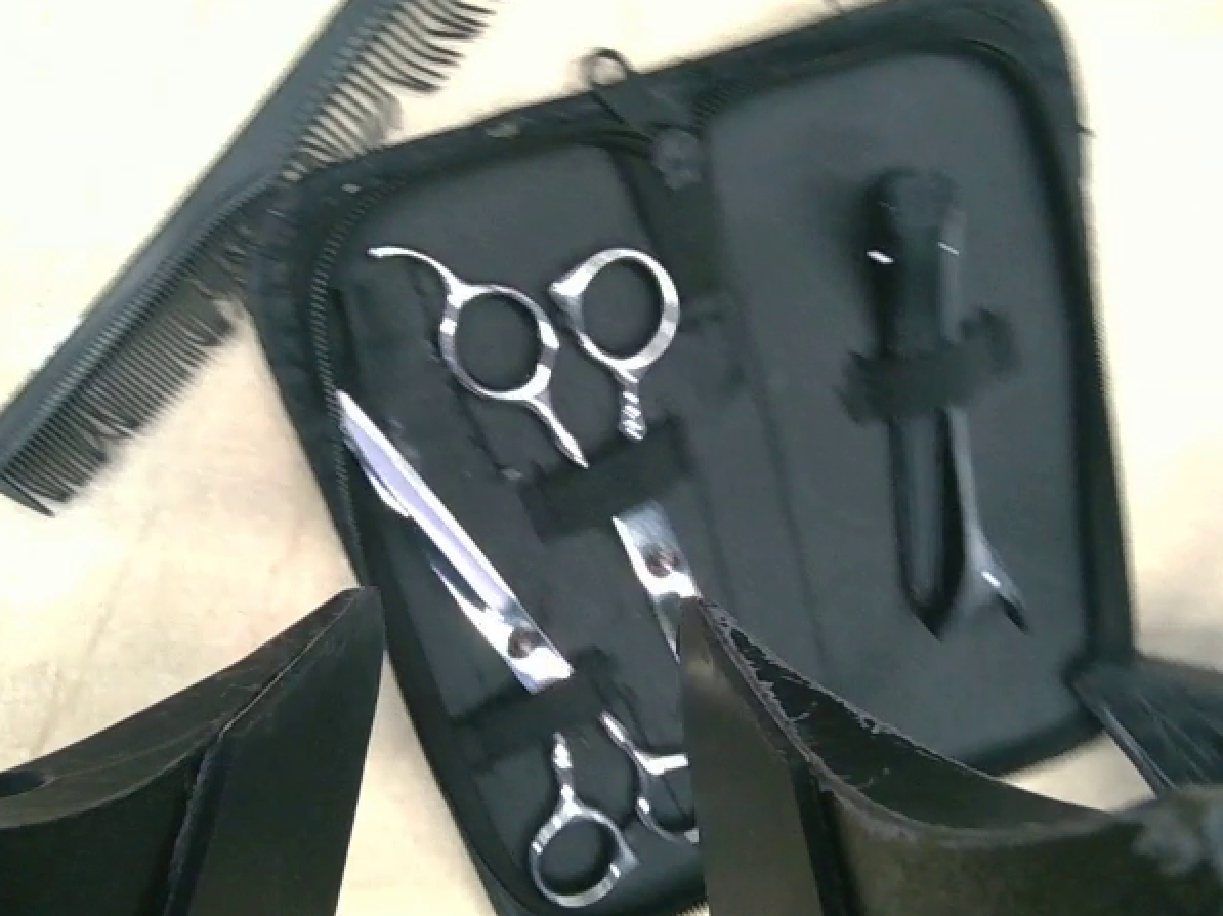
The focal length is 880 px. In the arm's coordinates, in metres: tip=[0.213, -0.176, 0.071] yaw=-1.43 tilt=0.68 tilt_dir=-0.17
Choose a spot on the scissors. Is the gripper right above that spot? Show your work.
Scissors: at (504, 623)
Where the gripper would land: (475, 521)
Offset right in the image ≈ 0.007 m
Offset up in the image ≈ -0.026 m
Image right, in the arm's axes = (cos(yaw), sin(yaw)) = (cos(-1.43), sin(-1.43)) = (0.140, -0.990)
Image up, in the arm's axes = (-sin(yaw), cos(yaw)) = (0.990, 0.140)
Move = offset right * image right + offset up * image up = 0.007 * (0.140, -0.990) + (-0.026) * (0.990, 0.140) = (-0.025, -0.011) m
New position = tip + move = (0.213, -0.176) + (-0.025, -0.011) = (0.188, -0.187) m
Length of the move = sqrt((-0.025)^2 + (-0.011)^2) = 0.027 m
Lined up (within 0.02 m)? 0.027 >= 0.02, so no
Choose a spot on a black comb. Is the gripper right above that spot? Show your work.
Black comb: at (384, 56)
Where the gripper would land: (475, 521)
Offset right in the image ≈ -0.017 m
Offset up in the image ≈ 0.101 m
Image right, in the arm's axes = (cos(yaw), sin(yaw)) = (cos(-1.43), sin(-1.43)) = (0.140, -0.990)
Image up, in the arm's axes = (-sin(yaw), cos(yaw)) = (0.990, 0.140)
Move = offset right * image right + offset up * image up = -0.017 * (0.140, -0.990) + 0.101 * (0.990, 0.140) = (0.098, 0.031) m
New position = tip + move = (0.213, -0.176) + (0.098, 0.031) = (0.311, -0.145) m
Length of the move = sqrt(0.098^2 + 0.031^2) = 0.103 m
Lined up (within 0.02 m)? 0.103 >= 0.02, so no
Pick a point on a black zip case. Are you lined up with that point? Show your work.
Black zip case: at (726, 162)
Where the gripper would land: (475, 521)
Offset right in the image ≈ 0.059 m
Offset up in the image ≈ 0.083 m
Image right, in the arm's axes = (cos(yaw), sin(yaw)) = (cos(-1.43), sin(-1.43)) = (0.140, -0.990)
Image up, in the arm's axes = (-sin(yaw), cos(yaw)) = (0.990, 0.140)
Move = offset right * image right + offset up * image up = 0.059 * (0.140, -0.990) + 0.083 * (0.990, 0.140) = (0.090, -0.047) m
New position = tip + move = (0.213, -0.176) + (0.090, -0.047) = (0.303, -0.223) m
Length of the move = sqrt(0.090^2 + (-0.047)^2) = 0.102 m
Lined up (within 0.02 m)? 0.102 >= 0.02, so no
